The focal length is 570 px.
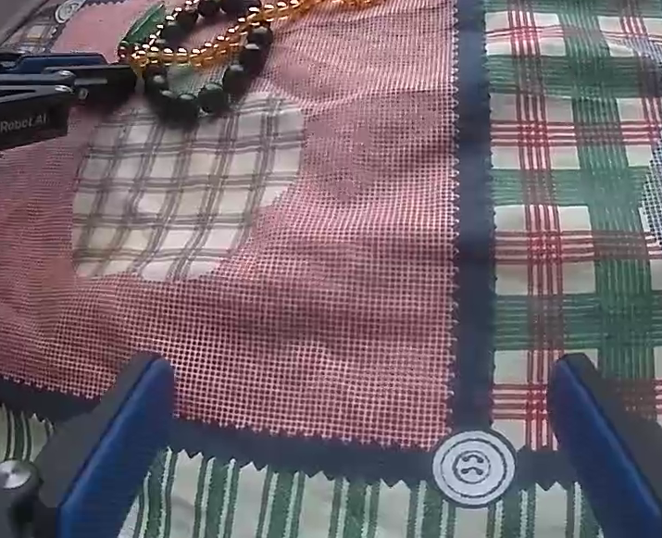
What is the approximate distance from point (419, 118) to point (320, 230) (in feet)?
0.188

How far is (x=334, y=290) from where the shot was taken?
0.185m

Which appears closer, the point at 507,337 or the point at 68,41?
the point at 507,337

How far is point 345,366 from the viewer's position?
0.588 ft

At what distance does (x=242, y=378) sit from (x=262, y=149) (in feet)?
0.304

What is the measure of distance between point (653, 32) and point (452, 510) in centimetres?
20.4

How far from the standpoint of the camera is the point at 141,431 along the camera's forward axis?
10.3cm

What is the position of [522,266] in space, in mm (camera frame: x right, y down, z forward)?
(61, 0, 176)

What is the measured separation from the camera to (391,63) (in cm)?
22.4

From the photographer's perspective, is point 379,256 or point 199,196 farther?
point 199,196

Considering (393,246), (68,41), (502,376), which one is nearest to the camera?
(502,376)

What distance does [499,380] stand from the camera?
0.165 metres

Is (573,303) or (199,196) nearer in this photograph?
(573,303)

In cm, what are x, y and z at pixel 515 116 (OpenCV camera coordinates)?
(6.9, -5.6, 20.0)

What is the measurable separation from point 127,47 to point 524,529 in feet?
0.904

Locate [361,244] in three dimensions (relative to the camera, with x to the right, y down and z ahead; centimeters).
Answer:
(1.0, -0.8, 18.8)

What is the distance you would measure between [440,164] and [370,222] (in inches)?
1.38

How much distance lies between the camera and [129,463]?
3.79 inches

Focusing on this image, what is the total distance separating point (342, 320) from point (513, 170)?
8.0cm

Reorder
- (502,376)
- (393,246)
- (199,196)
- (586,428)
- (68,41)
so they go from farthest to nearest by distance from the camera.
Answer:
(68,41), (199,196), (393,246), (502,376), (586,428)

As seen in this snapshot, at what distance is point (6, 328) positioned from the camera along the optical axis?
20.8 centimetres

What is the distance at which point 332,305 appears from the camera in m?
0.184

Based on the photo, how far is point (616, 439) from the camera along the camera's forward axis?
85mm
